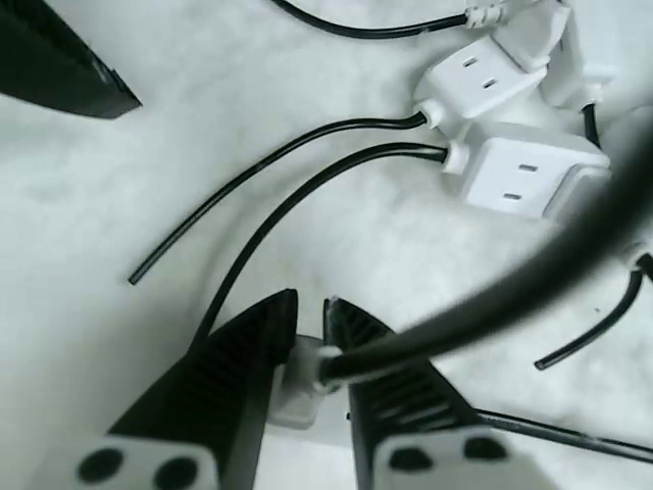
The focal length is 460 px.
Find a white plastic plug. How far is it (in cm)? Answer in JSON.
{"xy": [584, 65], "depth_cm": 18.8}
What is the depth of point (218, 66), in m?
0.192
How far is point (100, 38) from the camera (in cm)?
18.7
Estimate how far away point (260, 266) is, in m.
0.164
